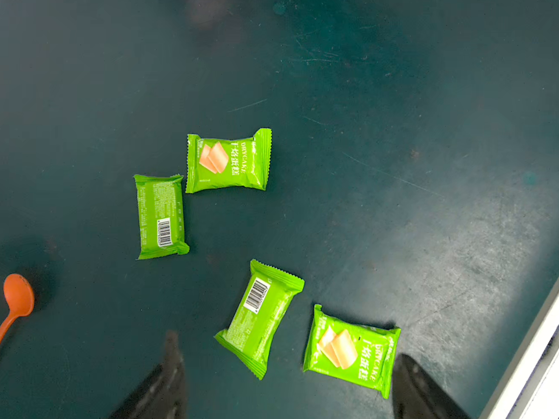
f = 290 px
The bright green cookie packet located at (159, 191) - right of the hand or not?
nope
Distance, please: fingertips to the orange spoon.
Close to 33.7 centimetres.
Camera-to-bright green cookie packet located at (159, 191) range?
The bright green cookie packet located at (159, 191) sits about 27.9 centimetres away.
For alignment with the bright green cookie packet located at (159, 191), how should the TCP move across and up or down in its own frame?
The sideways and vertical offset from the gripper's axis to the bright green cookie packet located at (159, 191) is 12.7 centimetres to the left and 2.4 centimetres down.
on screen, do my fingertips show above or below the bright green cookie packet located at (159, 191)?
In the frame, the fingertips are below the bright green cookie packet located at (159, 191).
